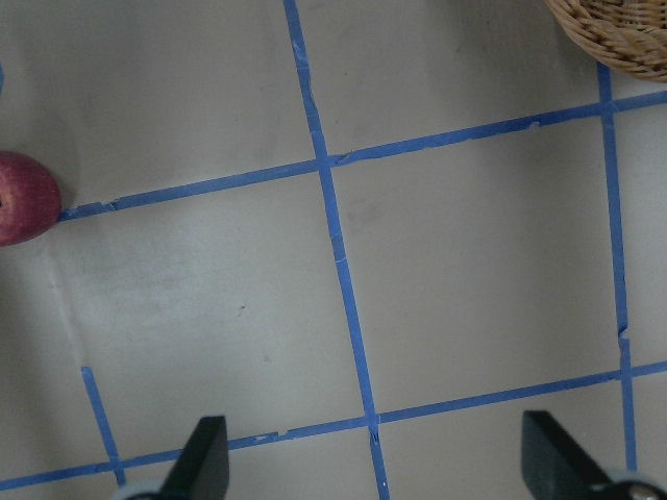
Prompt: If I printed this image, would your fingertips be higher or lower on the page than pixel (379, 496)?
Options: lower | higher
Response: higher

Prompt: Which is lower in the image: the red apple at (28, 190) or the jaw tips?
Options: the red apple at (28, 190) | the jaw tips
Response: the jaw tips

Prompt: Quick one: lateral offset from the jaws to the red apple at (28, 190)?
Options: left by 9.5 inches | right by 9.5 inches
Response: left by 9.5 inches

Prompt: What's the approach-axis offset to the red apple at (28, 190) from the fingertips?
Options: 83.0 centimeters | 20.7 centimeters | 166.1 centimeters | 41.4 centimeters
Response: 20.7 centimeters

